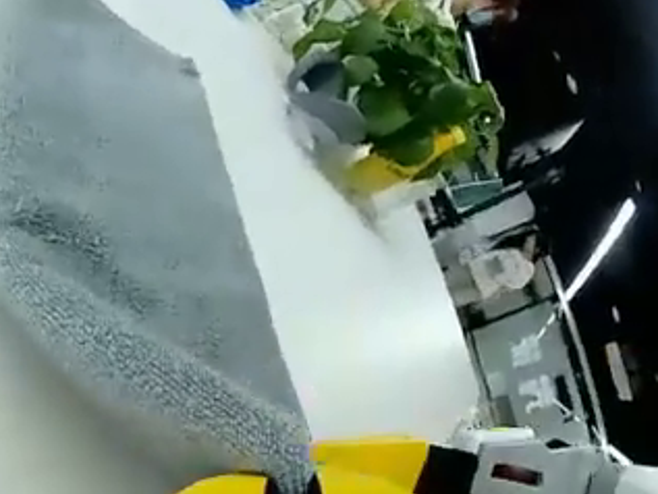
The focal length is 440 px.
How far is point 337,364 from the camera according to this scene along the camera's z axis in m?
0.392

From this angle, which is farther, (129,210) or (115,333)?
(129,210)

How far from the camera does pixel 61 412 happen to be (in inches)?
5.15

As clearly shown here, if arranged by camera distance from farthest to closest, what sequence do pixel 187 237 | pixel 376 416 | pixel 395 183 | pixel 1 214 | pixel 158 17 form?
1. pixel 395 183
2. pixel 376 416
3. pixel 158 17
4. pixel 187 237
5. pixel 1 214

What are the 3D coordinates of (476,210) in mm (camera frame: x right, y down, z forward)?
(699, -176, 2000)

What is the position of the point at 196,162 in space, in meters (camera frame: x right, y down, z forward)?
(-0.082, -0.053, 0.260)

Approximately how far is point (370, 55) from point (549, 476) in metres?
0.611

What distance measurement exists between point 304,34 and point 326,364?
533 mm

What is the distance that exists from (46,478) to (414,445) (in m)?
0.133

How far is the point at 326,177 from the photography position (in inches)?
25.15

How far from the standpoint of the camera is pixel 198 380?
0.121 meters

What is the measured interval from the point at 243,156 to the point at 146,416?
30.2 centimetres

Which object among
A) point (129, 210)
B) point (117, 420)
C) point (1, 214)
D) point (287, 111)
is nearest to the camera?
point (1, 214)

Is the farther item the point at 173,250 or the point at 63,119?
the point at 173,250

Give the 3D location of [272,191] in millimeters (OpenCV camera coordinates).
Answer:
(-54, -53, 417)

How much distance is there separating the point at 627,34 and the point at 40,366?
3816mm

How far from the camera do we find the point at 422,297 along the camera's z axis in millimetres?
1001

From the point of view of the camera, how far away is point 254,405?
4.67 inches

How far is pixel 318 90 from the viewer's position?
0.641 m

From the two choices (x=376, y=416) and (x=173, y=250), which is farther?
(x=376, y=416)

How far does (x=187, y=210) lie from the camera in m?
0.234

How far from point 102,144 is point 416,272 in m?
0.932

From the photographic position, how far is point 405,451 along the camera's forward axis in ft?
0.477
